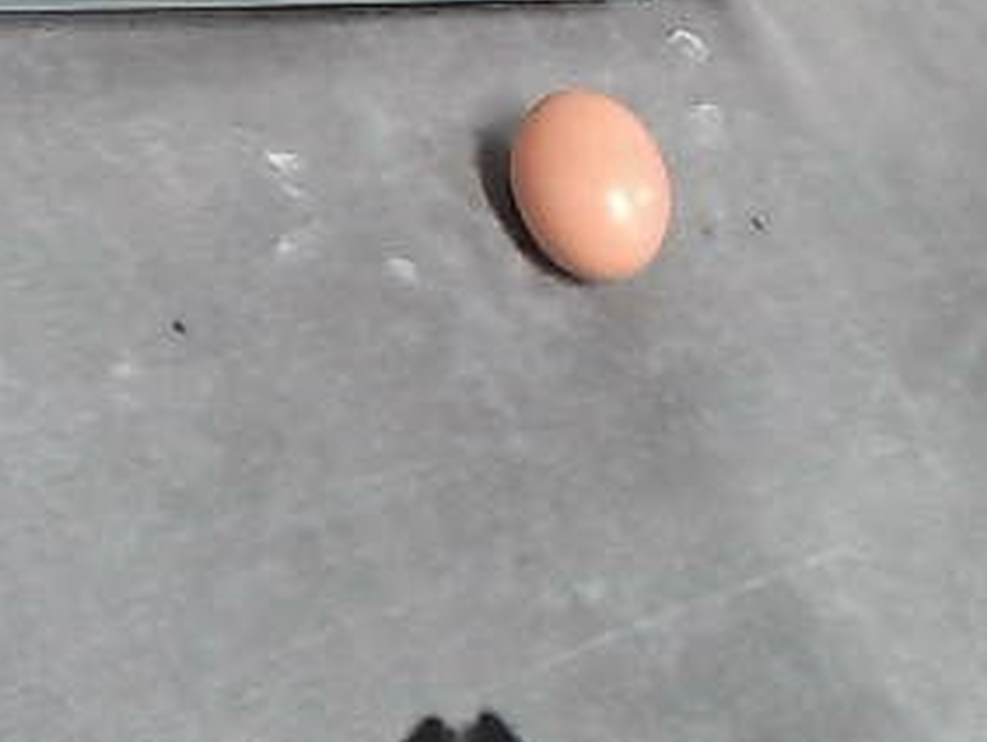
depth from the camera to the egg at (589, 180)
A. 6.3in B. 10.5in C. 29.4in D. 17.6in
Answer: D.
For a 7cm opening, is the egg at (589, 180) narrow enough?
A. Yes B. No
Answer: A.
